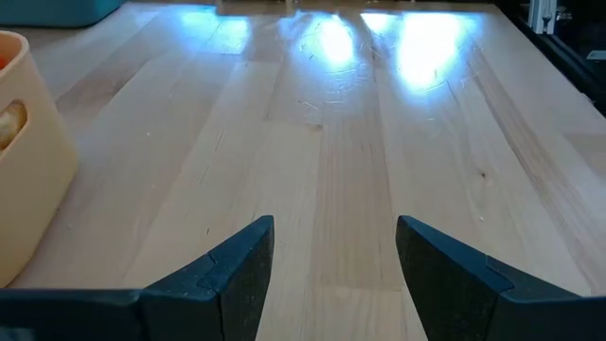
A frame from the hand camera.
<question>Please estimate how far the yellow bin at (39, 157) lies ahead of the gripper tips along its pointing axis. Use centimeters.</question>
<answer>Close to 5.3 centimeters.</answer>
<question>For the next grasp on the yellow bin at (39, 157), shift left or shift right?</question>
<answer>Hmm, left.</answer>
